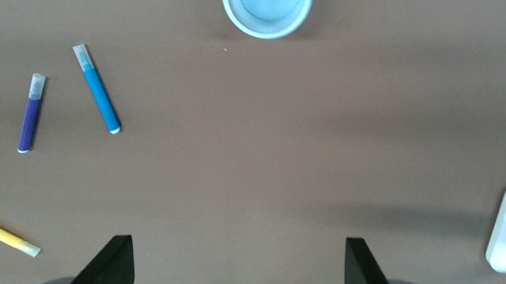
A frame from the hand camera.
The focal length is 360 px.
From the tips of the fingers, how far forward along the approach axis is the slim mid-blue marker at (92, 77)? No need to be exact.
~0.35 m
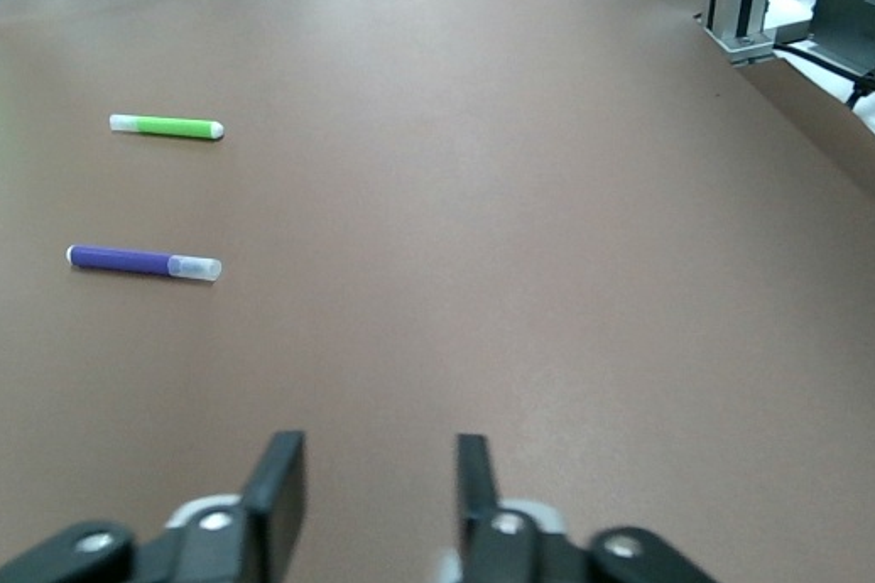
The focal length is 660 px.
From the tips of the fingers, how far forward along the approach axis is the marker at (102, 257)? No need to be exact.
~0.32 m
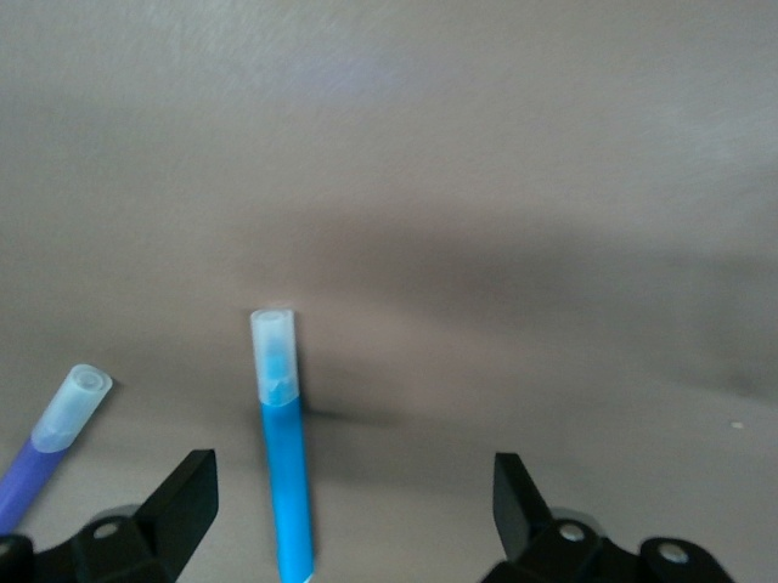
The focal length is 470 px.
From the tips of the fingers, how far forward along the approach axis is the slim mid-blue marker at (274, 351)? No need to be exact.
~0.02 m
